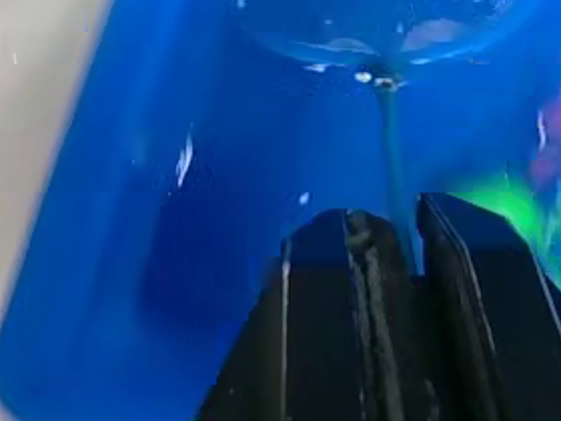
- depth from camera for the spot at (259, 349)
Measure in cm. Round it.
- About 7 centimetres.
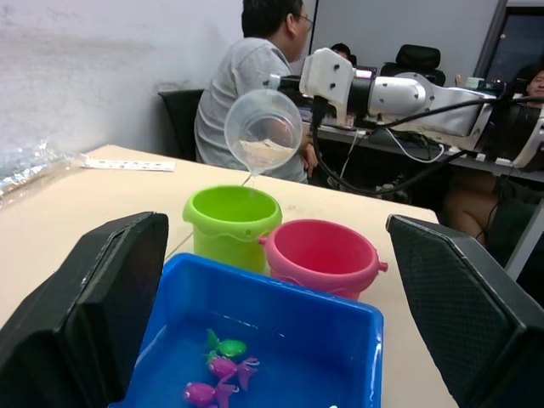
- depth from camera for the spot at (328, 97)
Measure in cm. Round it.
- About 36 centimetres.
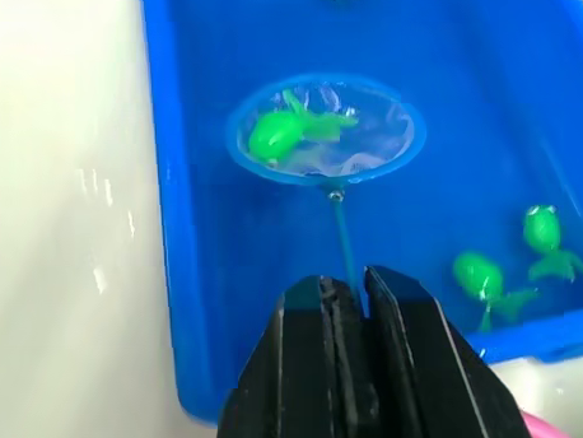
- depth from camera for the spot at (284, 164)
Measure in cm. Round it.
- About 20 centimetres.
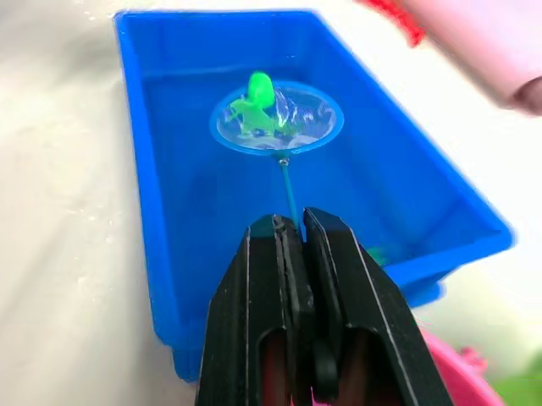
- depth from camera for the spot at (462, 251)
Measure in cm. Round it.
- About 18 centimetres.
